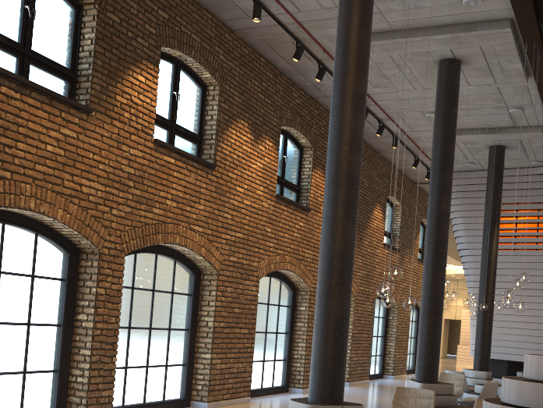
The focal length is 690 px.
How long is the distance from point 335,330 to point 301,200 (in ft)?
25.3

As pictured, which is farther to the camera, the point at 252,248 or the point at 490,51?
the point at 252,248

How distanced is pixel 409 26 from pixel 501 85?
104 inches

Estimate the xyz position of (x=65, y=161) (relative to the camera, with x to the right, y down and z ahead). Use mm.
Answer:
(-2377, -477, 8228)

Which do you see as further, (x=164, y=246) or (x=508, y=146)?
(x=508, y=146)

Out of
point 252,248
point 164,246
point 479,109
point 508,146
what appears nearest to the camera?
point 164,246

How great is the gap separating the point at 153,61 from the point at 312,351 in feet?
15.8

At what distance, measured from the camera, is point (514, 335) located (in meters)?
18.3

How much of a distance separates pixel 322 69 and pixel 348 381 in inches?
314

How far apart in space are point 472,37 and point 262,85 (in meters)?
3.75

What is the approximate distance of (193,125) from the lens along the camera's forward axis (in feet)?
36.6

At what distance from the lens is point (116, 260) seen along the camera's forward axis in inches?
353

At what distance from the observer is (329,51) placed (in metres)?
12.1

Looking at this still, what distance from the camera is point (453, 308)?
39415 mm

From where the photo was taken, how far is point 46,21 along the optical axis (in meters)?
8.45

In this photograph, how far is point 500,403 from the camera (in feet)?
15.3

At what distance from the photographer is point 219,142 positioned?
1131 cm

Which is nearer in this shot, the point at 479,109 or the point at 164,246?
the point at 164,246

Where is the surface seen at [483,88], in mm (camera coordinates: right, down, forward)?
(3977, -2141, 13169)

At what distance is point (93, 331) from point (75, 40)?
355cm

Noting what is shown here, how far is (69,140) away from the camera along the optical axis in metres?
8.30

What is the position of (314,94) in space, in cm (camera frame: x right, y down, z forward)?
(88, -219, 1438)

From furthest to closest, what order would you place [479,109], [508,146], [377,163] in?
[377,163]
[508,146]
[479,109]
